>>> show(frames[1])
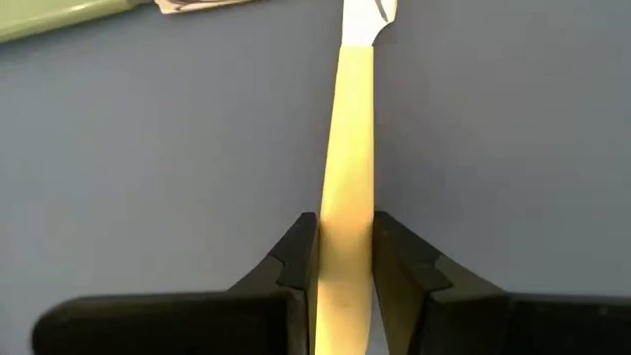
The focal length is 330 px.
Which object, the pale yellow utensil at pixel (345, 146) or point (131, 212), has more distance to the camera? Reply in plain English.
I'd go with point (131, 212).
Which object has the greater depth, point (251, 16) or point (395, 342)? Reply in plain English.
Point (251, 16) is further away.
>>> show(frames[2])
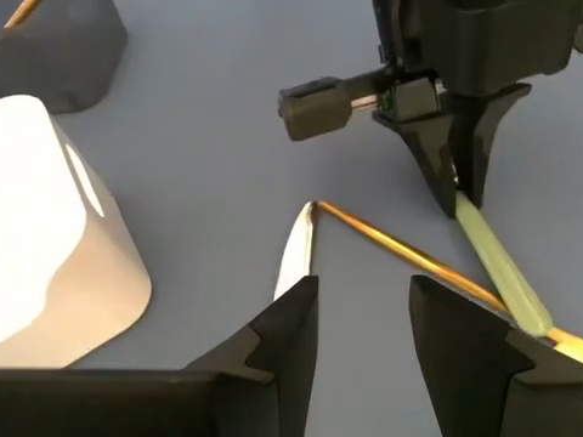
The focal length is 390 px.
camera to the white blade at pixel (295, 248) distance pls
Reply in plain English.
About 24.6 centimetres from the camera.
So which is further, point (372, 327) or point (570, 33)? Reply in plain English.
Probably point (372, 327).
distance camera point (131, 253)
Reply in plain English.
Roughly 24.6 centimetres.
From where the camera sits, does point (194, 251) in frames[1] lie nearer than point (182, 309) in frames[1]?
nope
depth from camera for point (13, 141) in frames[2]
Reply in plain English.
Its depth is about 24.5 centimetres.
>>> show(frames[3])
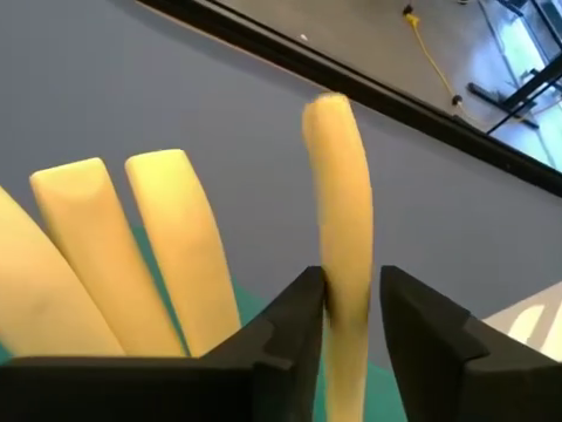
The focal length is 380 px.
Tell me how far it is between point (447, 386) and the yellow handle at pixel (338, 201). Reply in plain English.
Best guess: 4.6 centimetres.
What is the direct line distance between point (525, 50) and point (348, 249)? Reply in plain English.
Best guess: 431.7 centimetres.
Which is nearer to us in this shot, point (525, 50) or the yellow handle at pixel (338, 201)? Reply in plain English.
I'd say the yellow handle at pixel (338, 201).
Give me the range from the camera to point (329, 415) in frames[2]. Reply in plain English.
Maybe 19.7 centimetres.
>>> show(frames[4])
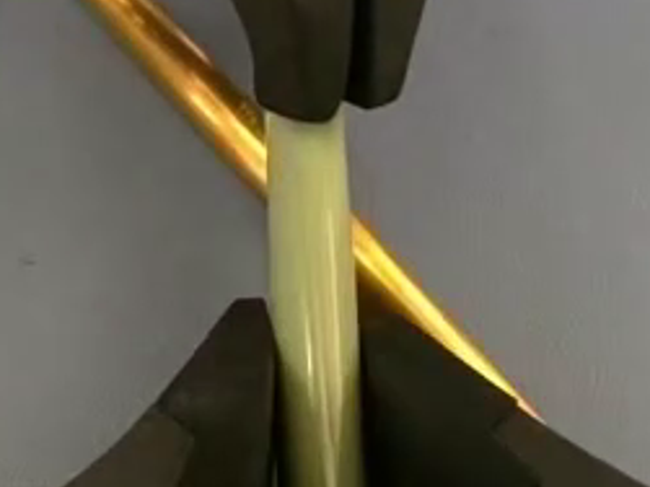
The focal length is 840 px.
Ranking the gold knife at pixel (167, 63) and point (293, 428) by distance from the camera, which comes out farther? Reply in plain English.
The gold knife at pixel (167, 63), by depth.
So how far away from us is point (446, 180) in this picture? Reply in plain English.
Its depth is about 13.1 centimetres.
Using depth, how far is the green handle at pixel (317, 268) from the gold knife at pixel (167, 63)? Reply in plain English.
Best guess: 4.9 centimetres.
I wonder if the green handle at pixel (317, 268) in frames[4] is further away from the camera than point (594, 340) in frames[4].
nope
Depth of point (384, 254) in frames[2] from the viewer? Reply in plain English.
The camera is 24.0 centimetres from point (384, 254) in frames[2].
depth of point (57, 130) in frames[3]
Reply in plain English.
About 20.4 centimetres from the camera.
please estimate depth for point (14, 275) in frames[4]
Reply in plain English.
I'd estimate 11.2 centimetres.
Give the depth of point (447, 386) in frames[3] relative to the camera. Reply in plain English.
Point (447, 386) in frames[3] sits about 6.1 centimetres away.
